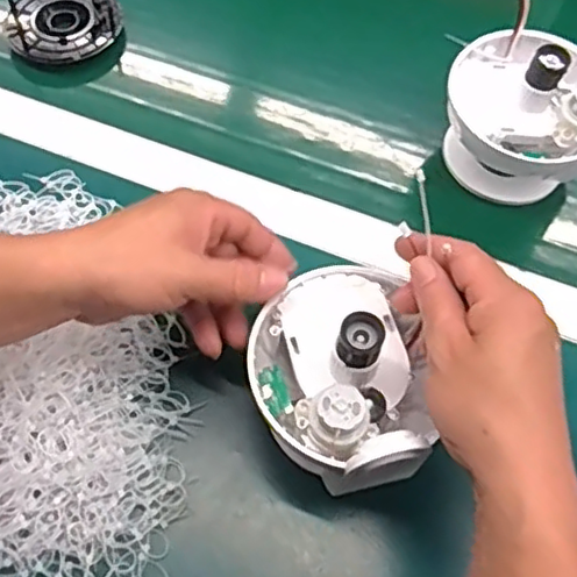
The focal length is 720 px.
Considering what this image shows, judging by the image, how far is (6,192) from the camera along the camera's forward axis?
53.0 centimetres

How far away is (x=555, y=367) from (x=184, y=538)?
23.2 centimetres

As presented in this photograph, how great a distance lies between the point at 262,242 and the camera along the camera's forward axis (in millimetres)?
442

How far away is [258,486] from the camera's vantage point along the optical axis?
460 millimetres

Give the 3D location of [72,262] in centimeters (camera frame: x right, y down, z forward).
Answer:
(-11.4, -1.4, 37.1)

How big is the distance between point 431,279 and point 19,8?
1.492ft

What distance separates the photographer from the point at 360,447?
14.98 inches

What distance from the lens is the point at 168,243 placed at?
38.1 centimetres

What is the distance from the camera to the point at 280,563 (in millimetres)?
438

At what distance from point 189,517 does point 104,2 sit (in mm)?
441

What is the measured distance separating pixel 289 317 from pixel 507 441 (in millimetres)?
150

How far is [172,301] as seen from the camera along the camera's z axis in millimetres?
392

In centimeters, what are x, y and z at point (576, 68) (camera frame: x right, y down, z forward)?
(21.5, -16.7, 54.4)

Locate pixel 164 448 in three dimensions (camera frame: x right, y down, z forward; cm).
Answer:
(-7.8, 9.8, 45.4)

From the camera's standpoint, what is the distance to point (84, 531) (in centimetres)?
42.3

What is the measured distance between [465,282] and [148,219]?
0.169m

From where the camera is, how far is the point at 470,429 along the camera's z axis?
0.338m

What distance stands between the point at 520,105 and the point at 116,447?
0.359m
